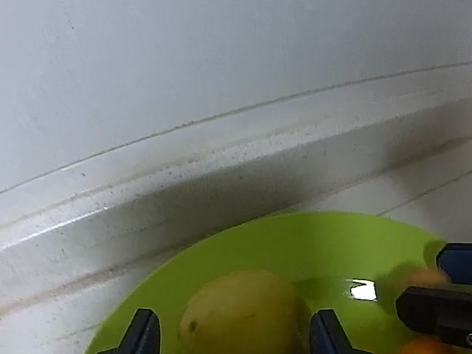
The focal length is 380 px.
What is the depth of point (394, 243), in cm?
17.6
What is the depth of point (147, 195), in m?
0.17
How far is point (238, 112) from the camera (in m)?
0.18
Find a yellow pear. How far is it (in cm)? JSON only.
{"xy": [241, 336], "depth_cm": 11.1}
